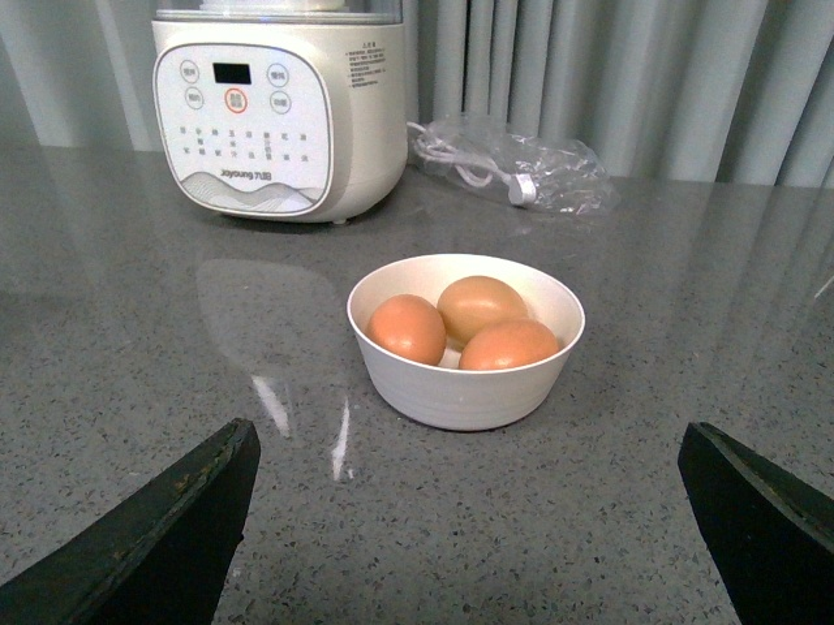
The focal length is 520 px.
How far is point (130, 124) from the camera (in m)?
0.70
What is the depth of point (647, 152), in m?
0.66
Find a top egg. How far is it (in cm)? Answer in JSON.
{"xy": [473, 302], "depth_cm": 27.9}
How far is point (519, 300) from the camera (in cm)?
28.9
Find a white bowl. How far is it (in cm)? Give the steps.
Location: (441, 396)
Opposite edges: (359, 342), (576, 342)
Apparent span = 576 - 359 = 217 px
Actual span ~ 10.4 cm
Depth = focal length * actual span / apparent span = 520 * 10.4 / 217 = 24.9 cm
